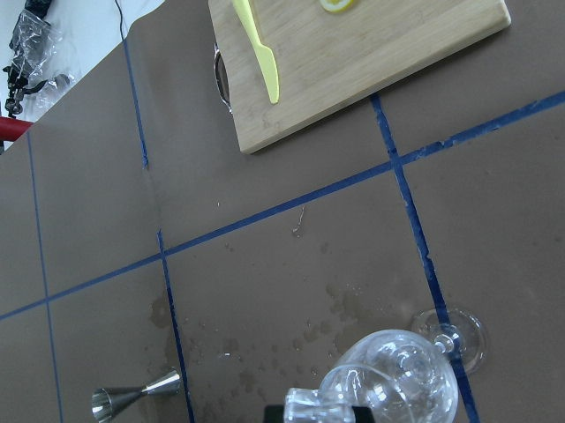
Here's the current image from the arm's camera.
Query: From the camera's point of view, is the spot at pixel <397, 33> or the spot at pixel <402, 337> farther away?
Result: the spot at pixel <397, 33>
Query: What's the z-distance of the spot at pixel <5, 221> from the camera?
Result: about 39.9 inches
Query: the depth at the spot at pixel <277, 377>?
Result: about 20.3 inches
Query: Depth of the spot at pixel <478, 346> from the viewer?
Result: about 15.0 inches
Query: From the camera, how far is the spot at pixel <553, 59>?
Result: about 13.9 inches
Query: distance camera the spot at pixel <469, 111>
Result: about 15.5 inches
